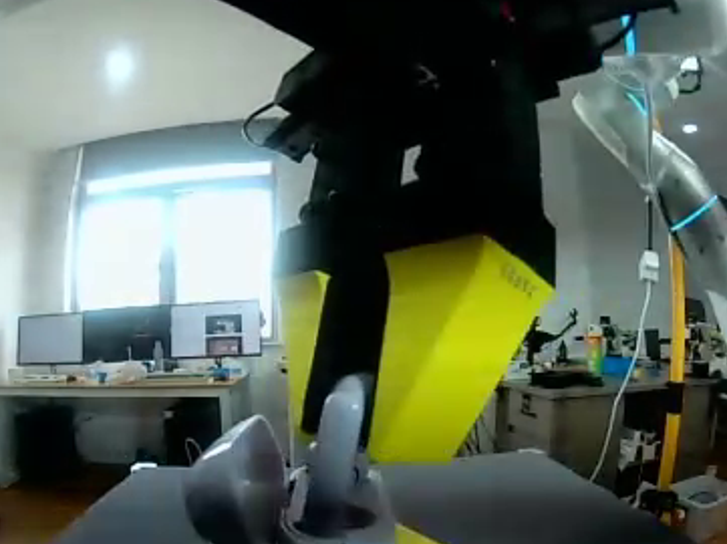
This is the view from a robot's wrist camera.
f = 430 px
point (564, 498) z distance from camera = 437 millimeters
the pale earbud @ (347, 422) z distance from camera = 75 millimeters
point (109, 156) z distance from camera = 2803 millimeters
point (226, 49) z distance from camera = 2152 millimeters
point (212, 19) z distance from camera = 1886 millimeters
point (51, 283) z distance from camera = 2519 millimeters
